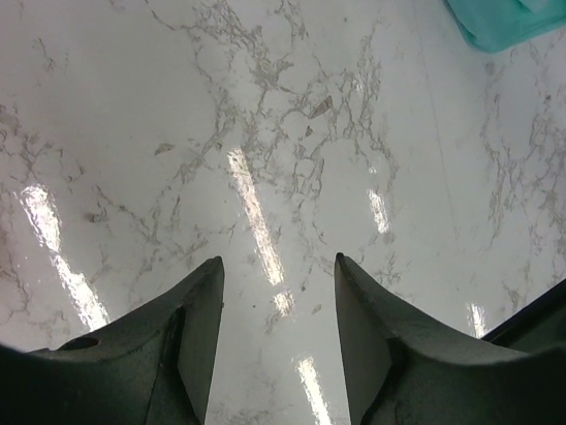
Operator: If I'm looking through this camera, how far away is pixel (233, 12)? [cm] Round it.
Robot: approximately 28 cm
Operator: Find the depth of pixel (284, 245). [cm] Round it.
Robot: approximately 33 cm
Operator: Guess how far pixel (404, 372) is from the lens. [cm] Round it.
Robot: approximately 7 cm
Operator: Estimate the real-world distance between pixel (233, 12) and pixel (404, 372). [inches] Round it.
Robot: approximately 11 in
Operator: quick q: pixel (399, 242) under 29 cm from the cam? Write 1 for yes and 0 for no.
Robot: 0
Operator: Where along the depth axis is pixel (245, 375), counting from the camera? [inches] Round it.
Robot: approximately 13 in
